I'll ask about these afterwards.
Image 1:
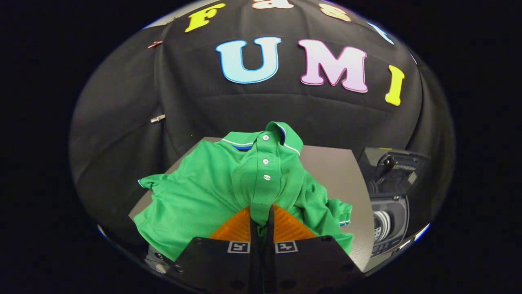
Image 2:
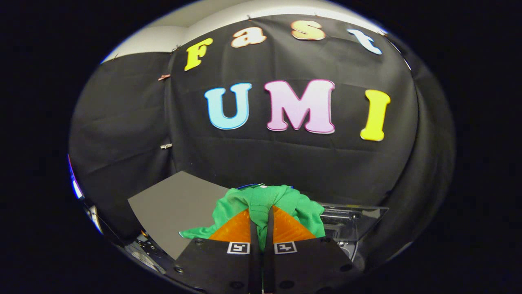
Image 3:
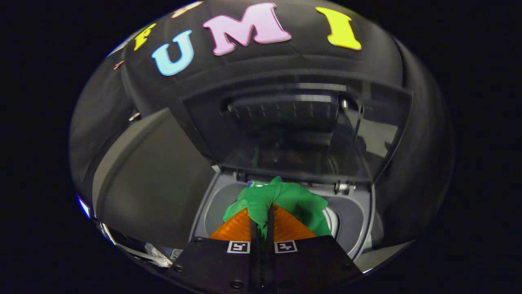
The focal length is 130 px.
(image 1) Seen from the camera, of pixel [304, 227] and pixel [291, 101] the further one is pixel [291, 101].
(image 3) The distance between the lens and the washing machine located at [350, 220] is 21.0 centimetres.
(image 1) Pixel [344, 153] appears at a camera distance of 26.0 centimetres.
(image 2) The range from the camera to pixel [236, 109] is 73.5 centimetres.
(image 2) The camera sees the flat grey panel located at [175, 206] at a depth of 30.9 centimetres.
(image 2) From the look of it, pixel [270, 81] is 61.9 centimetres from the camera.
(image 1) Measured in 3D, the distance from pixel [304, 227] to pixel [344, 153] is 23.3 centimetres.
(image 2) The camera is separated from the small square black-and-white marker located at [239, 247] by 6.2 centimetres.
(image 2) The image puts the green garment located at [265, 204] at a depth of 13.6 centimetres.
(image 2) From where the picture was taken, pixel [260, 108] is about 69.3 centimetres away.
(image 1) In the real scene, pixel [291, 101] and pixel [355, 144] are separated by 50.6 centimetres, point to point.
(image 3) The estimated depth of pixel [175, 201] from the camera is 23.0 centimetres.
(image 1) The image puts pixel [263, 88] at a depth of 58.5 centimetres.
